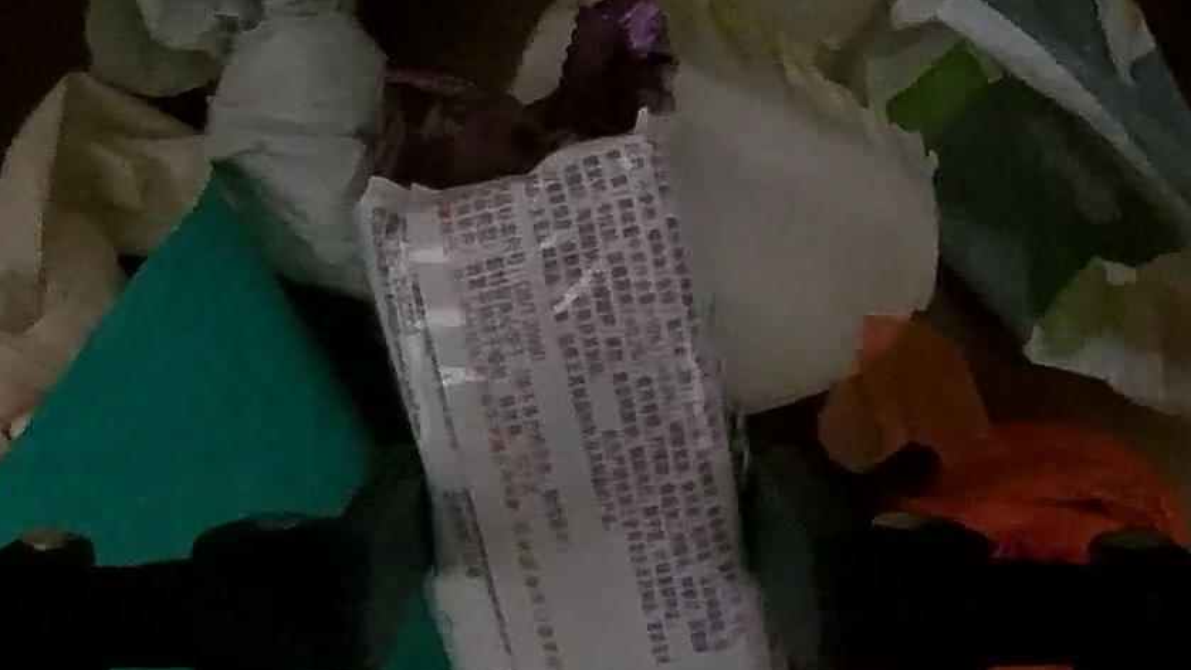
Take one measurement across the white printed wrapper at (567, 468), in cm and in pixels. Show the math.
Actual size ≈ 3.8 cm
Edges: (433, 495), (729, 437)
Size in the image = √((729 − 433)² + (495 − 437)²) = 302 px
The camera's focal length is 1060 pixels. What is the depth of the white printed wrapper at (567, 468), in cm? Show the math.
Distance from the camera = focal length × actual size / size in the image = 1060 × 3.8 / 302 = 13.3 cm
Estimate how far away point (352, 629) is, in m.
0.10
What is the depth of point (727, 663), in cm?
13.1
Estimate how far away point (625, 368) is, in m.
0.13
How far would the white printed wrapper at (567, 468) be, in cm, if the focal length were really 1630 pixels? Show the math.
Distance from the camera = focal length × actual size / size in the image = 1630 × 3.8 / 302 = 20.5 cm
